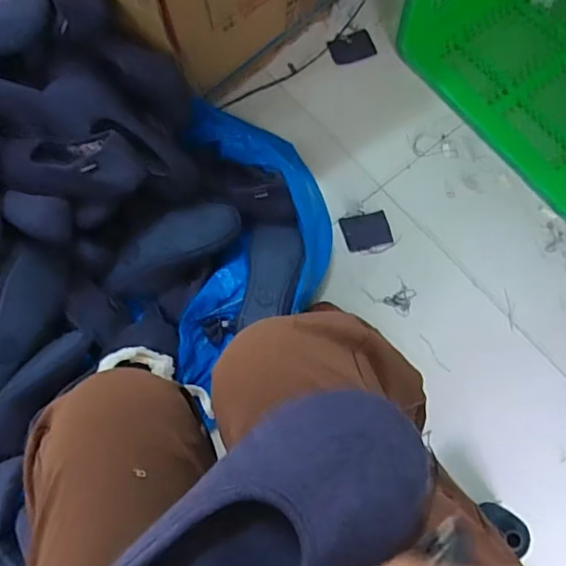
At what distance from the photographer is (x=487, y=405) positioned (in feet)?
2.657

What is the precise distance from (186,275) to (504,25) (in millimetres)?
748

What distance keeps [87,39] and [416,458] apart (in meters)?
0.763

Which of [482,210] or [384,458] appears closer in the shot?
[384,458]

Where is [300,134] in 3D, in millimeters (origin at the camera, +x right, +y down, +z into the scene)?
(30, -264, 958)

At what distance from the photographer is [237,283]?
0.835 m

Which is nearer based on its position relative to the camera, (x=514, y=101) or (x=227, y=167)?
(x=227, y=167)

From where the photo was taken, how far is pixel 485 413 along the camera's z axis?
0.807m

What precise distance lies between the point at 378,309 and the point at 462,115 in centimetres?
40.0

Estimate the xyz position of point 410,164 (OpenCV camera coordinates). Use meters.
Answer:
(0.222, -0.206, 0.942)

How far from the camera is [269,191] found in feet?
2.681

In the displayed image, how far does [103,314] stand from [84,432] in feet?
1.644

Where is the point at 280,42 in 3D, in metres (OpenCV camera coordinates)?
(-0.004, -0.455, 1.021)

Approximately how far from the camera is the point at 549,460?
789mm

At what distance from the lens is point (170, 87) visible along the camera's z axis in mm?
850

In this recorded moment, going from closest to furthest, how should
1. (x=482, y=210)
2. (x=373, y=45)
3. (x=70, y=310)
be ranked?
(x=70, y=310), (x=482, y=210), (x=373, y=45)

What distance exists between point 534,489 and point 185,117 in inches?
30.44

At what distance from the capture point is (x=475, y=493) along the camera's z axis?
0.784 meters

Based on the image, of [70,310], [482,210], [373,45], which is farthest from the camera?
[373,45]

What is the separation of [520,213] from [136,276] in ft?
2.085

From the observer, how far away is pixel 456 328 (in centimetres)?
84.6

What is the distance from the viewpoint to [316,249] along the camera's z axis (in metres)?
0.840
